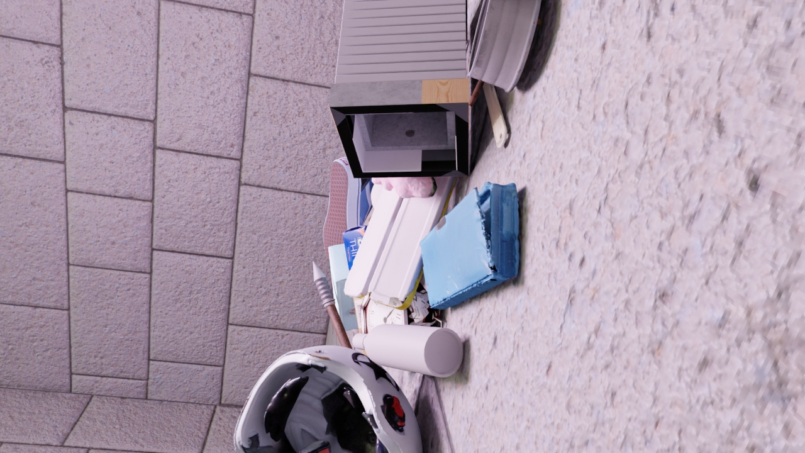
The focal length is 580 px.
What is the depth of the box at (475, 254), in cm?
60.6
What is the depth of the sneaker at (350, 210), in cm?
105.6
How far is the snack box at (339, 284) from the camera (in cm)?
101.0
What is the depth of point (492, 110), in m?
0.644
